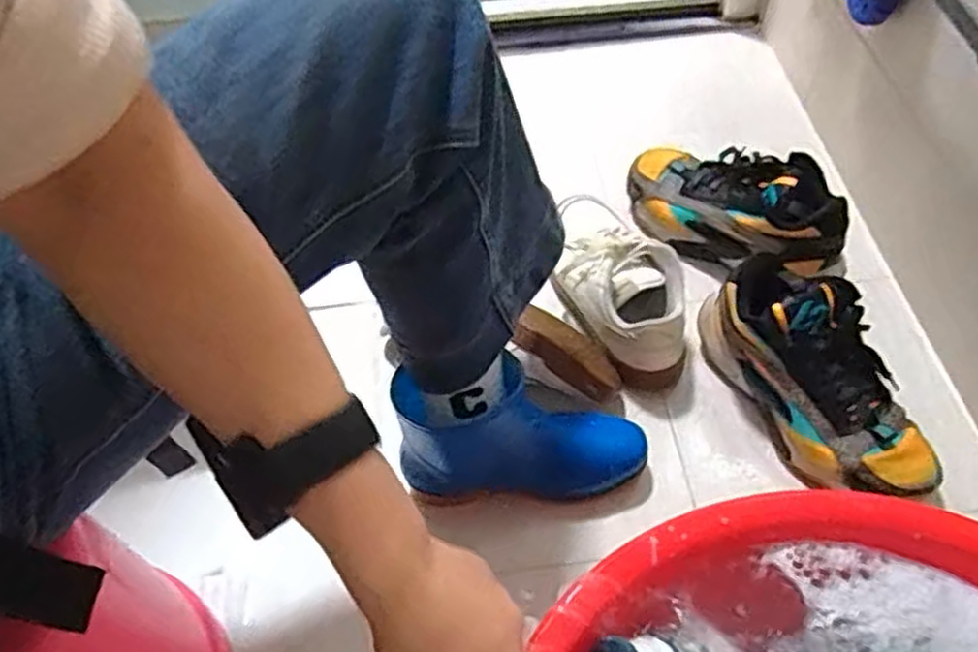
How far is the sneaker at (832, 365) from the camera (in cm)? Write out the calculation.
Edge pixels: (757, 255), (870, 493)
Real span across the line of sight ≈ 26.4 cm
Span in pixels = √((870 − 757)² + (493 − 255)²) = 263 px
Focal length ≈ 750 px
Depth = focal length × real span ÷ span in pixels = 750 × 26.4 ÷ 263 = 75.3 cm
